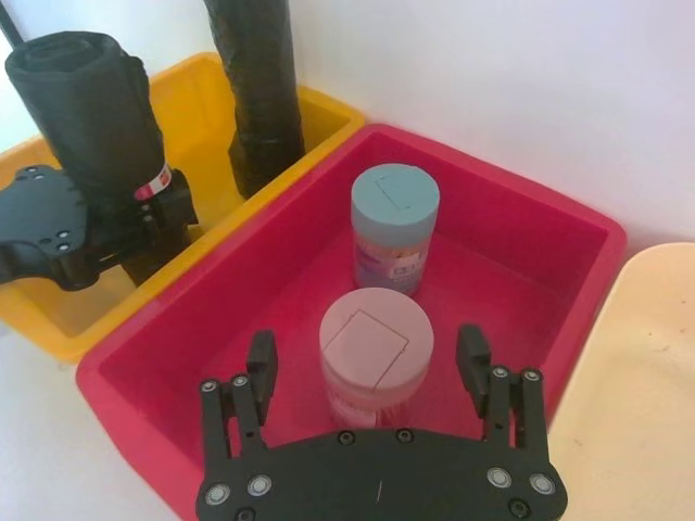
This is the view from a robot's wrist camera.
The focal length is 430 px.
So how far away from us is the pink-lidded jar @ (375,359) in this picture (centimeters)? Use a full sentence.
The camera's distance to the pink-lidded jar @ (375,359) comes out to 17.4cm.

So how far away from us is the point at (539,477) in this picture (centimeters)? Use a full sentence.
The camera's distance to the point at (539,477) comes out to 10.2cm.

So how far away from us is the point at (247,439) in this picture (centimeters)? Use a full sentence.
The camera's distance to the point at (247,439) comes out to 12.6cm.

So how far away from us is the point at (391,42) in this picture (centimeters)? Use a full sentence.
The camera's distance to the point at (391,42) comes out to 26.6cm.

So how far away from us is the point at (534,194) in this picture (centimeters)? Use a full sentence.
The camera's distance to the point at (534,194) comes out to 25.5cm.

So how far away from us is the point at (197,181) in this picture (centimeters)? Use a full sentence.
The camera's distance to the point at (197,181) comes out to 36.5cm.

